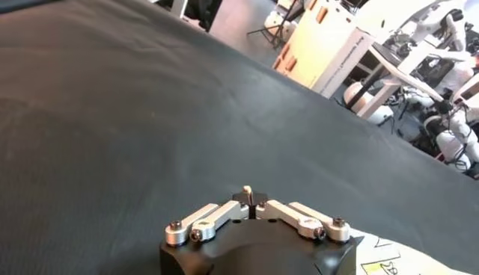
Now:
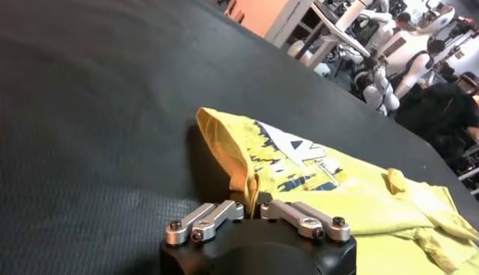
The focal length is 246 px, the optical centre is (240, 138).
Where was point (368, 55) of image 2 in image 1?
[440, 99]
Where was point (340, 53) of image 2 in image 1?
[405, 95]
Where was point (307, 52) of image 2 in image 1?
[366, 95]
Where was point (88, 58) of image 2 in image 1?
[116, 124]
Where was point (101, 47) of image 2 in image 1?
[132, 111]
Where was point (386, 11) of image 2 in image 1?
[462, 49]
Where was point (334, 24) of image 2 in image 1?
[397, 66]
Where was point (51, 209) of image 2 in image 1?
out of view
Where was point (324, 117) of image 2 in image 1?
[383, 182]
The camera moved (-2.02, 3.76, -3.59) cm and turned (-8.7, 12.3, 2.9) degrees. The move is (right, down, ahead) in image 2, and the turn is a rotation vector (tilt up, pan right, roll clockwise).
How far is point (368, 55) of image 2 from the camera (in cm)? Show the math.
Match in image 1: (440, 99)
Lens distortion: small
Corrected for the turn = (440, 99) rotated by (8.7, -12.3, -2.9) degrees = (367, 59)
Shift in y = 59 - 55 = 4 px, too small to triangulate
Depth by eye ~ 146.7 cm
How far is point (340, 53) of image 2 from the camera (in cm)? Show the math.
Match in image 1: (405, 95)
Lens distortion: small
Corrected for the turn = (405, 95) rotated by (8.7, -12.3, -2.9) degrees = (339, 55)
Shift in y = 55 - 53 = 2 px, too small to triangulate
Depth by eye ~ 220.5 cm
